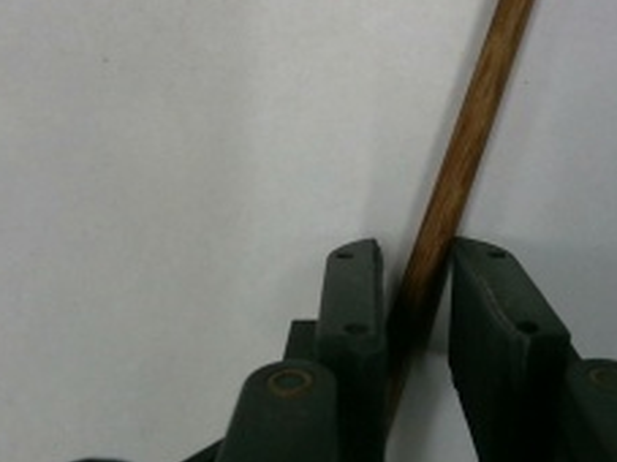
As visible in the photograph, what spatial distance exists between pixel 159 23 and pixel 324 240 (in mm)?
49

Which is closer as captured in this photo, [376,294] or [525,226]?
[376,294]

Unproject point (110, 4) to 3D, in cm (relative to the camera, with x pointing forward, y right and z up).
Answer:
(11.2, -3.6, 4.1)

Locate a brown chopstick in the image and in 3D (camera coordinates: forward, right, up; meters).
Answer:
(479, 126), at (0.102, 0.030, 0.018)

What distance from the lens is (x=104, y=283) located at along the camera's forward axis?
119 millimetres

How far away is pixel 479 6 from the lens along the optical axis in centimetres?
10.0

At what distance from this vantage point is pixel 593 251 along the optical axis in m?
0.102

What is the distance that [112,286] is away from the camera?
11.9 centimetres

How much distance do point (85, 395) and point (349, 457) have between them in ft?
0.234

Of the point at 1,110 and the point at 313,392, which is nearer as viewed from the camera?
the point at 313,392

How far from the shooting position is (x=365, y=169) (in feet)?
0.352

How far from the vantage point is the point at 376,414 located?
70mm

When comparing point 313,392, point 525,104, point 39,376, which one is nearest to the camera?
point 313,392

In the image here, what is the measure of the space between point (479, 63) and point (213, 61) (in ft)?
0.156

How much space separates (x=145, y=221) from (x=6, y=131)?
3.1 cm

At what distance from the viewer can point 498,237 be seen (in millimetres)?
105

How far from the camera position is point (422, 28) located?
0.336 ft

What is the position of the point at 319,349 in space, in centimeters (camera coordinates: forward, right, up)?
(7.1, 0.1, -1.4)
